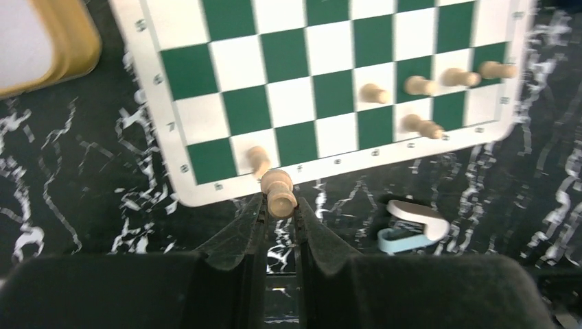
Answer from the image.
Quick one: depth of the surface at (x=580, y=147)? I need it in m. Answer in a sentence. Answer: The surface at (x=580, y=147) lies at roughly 0.329 m from the camera.
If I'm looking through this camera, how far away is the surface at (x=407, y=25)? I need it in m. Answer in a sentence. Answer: The surface at (x=407, y=25) has a depth from the camera of 0.240 m.
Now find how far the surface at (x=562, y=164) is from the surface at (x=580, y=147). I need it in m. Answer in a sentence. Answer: In the real scene, the surface at (x=580, y=147) and the surface at (x=562, y=164) are separated by 0.025 m, point to point.
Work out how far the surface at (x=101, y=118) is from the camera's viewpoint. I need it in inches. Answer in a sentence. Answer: The surface at (x=101, y=118) lies at roughly 8.9 in from the camera.
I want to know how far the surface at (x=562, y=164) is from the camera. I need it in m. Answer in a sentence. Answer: The range from the camera to the surface at (x=562, y=164) is 0.333 m.
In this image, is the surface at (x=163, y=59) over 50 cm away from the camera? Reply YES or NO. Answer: NO
